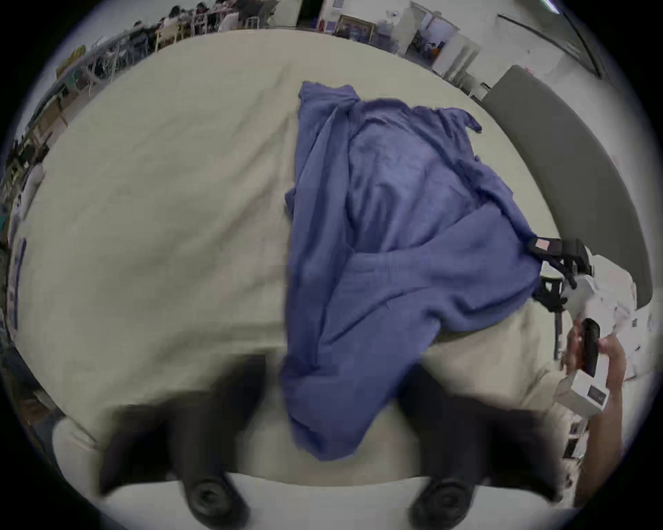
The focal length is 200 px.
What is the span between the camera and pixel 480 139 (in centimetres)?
36.6
